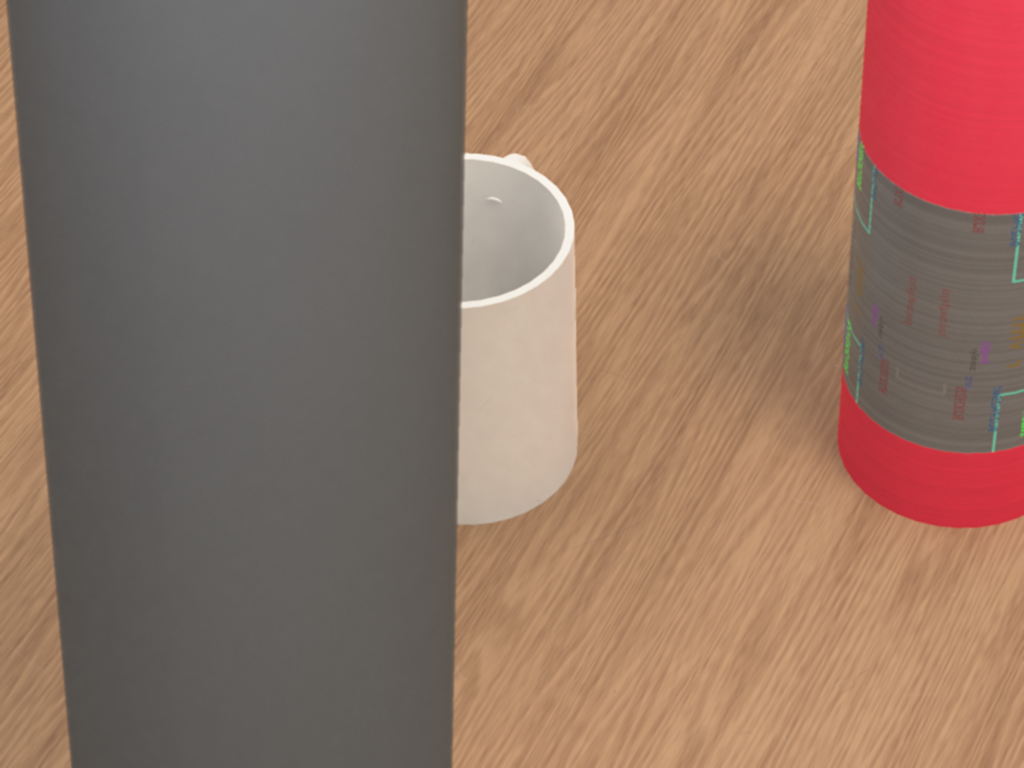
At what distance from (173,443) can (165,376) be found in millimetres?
15

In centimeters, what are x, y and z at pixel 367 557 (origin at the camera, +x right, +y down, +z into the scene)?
(-2.7, 3.2, 58.9)

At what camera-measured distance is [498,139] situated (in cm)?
131.8

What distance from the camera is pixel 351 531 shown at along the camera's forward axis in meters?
0.58

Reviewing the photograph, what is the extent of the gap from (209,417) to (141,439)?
1.5cm

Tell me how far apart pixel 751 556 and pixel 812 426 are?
71 millimetres

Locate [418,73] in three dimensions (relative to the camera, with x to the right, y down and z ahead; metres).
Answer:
(-0.016, -0.053, 0.533)

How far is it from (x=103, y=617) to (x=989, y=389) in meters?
0.56

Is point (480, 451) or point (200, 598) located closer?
point (200, 598)

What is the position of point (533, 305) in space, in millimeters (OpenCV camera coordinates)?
(7, -27, 1097)

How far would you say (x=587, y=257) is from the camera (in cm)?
126.5

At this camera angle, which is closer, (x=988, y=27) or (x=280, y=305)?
(x=280, y=305)

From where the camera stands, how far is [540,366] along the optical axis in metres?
1.12

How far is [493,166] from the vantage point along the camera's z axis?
1141mm

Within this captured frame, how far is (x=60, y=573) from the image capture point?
613 mm

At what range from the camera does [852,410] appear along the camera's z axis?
45.43 inches

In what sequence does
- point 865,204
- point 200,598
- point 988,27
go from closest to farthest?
1. point 200,598
2. point 988,27
3. point 865,204

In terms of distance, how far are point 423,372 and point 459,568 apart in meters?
0.58

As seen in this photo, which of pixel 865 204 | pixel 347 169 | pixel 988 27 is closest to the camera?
pixel 347 169

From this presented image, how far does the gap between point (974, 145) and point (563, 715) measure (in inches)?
9.67

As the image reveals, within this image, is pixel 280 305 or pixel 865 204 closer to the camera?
pixel 280 305

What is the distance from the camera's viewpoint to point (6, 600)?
1.14m

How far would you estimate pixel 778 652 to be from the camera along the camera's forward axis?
1117mm
